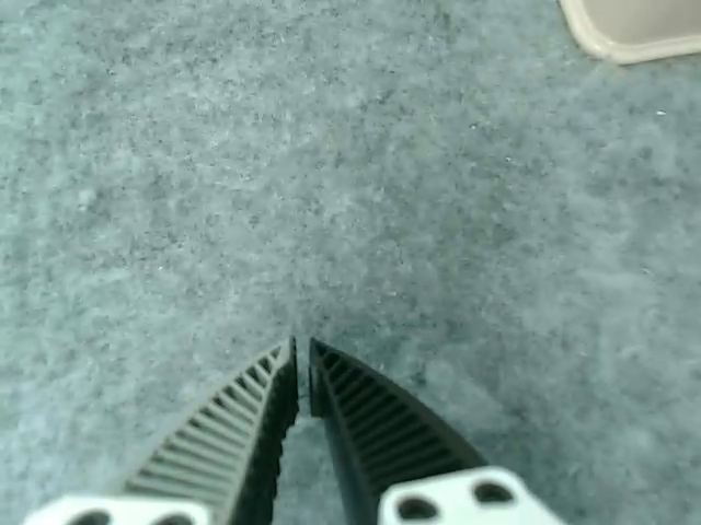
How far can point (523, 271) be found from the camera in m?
0.148

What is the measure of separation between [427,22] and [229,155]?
0.078m

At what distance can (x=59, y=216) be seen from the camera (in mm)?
144

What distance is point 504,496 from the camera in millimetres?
72

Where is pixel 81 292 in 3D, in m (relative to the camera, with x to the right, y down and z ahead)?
(-0.072, 0.010, 0.140)

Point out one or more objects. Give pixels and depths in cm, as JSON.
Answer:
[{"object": "basket", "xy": [635, 33], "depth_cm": 16.1}]

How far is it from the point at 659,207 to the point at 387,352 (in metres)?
0.097

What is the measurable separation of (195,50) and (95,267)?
74 mm

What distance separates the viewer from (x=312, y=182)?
150 mm

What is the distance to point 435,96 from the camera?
0.515ft

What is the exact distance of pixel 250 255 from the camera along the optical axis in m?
0.144

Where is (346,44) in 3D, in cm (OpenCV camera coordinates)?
(0.2, -6.8, 16.0)

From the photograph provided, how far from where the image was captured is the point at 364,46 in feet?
0.525

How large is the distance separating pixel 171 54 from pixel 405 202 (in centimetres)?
8.7

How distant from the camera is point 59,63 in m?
0.154
